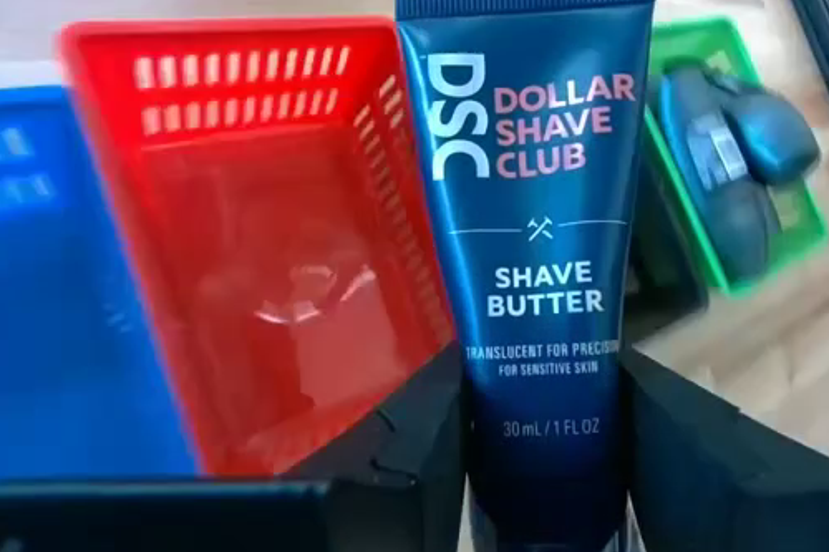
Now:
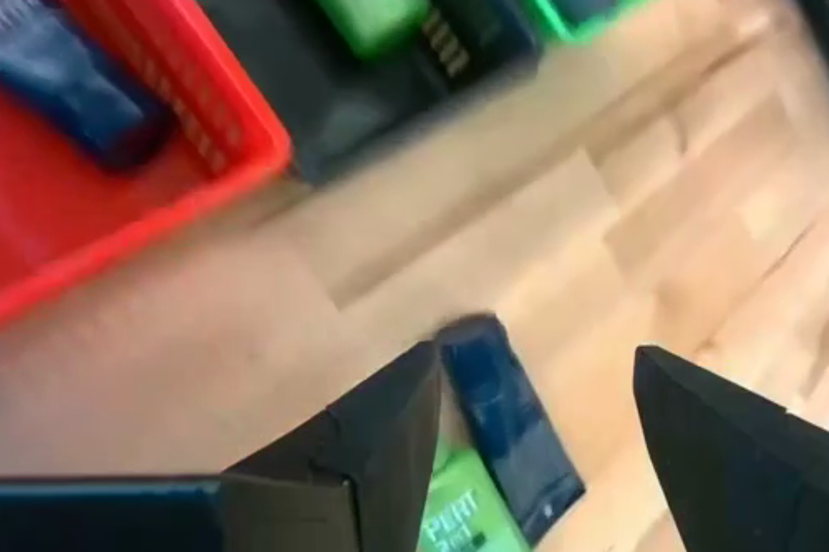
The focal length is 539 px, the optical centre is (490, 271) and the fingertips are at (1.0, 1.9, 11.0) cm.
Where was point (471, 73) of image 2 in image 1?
[640, 302]
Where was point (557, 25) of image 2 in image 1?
[723, 284]
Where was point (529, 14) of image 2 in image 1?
[703, 274]
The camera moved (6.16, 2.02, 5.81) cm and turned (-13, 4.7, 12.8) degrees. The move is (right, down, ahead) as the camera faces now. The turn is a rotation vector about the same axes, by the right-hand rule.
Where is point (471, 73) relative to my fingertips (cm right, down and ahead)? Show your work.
Same point in image 1: (640, 302)
Lens distortion: small
With the camera's turn undone = (640, 302) rotated by (13, -4.7, -12.8) degrees = (585, 151)
Disparity in x = 585 − 471 = 114 px
Pixels from centre = 585 − 490 = 95 px
Depth = (focal length × move right − pixels from centre × move ahead) ÷ disparity = (539 × 6.16 − 95 × 5.81) ÷ 114 = (3320.24 − 551.95) ÷ 114 = 2768.29 ÷ 114 = 24.3 cm
Right of the camera = (x − centre x) × depth ÷ focal length = (471 − 490) × 24.3 ÷ 539 = -0.9 cm
Down from the camera = (y − centre y) × depth ÷ focal length = (73 − 271) × 24.3 ÷ 539 = -8.9 cm
Offset = (right, down, depth) − fingertips = (-0.9, -8.9, 24.3) − (1.0, 1.9, 11.0) = (-1.9, -10.8, 13.3) cm
Is that point where the fingertips would close? no
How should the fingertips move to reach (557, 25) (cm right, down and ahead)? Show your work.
Same point in image 1: (723, 284)
Lens distortion: small
With the camera's turn undone = (723, 284) rotated by (13, -4.7, -12.8) degrees = (662, 115)
Disparity in x = 662 − 557 = 105 px
Pixels from centre = 662 − 490 = 172 px
Depth = (focal length × move right − pixels from centre × move ahead) ÷ disparity = (539 × 6.16 − 172 × 5.81) ÷ 105 = (3320.24 − 999.32) ÷ 105 = 2320.92 ÷ 105 = 22.1 cm
Right of the camera = (x − centre x) × depth ÷ focal length = (557 − 490) × 22.1 ÷ 539 = 2.7 cm
Down from the camera = (y − centre y) × depth ÷ focal length = (25 − 271) × 22.1 ÷ 539 = -10.1 cm
Offset = (right, down, depth) − fingertips = (2.7, -10.1, 22.1) − (1.0, 1.9, 11.0) = (1.7, -12.0, 11.1) cm
Is that point where the fingertips would close? no
